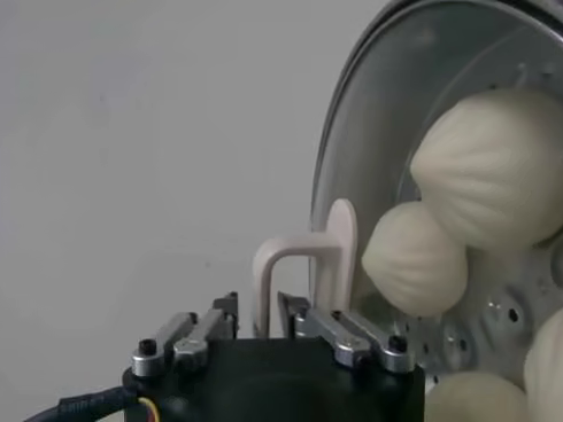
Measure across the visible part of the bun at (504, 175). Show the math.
Physical size ≈ 7.6 cm
Endpoints: (470, 98), (535, 242)
Apparent size = √((535 - 470)² + (242 - 98)²) = 158 px
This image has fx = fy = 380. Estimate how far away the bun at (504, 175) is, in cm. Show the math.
Depth = focal length · physical size / apparent size = 380 · 7.6 / 158 = 18.3 cm
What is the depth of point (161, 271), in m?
0.533
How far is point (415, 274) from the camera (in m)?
0.242
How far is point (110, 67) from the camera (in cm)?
48.3
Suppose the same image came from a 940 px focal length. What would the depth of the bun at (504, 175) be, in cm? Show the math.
Depth = focal length · physical size / apparent size = 940 · 7.6 / 158 = 45.2 cm
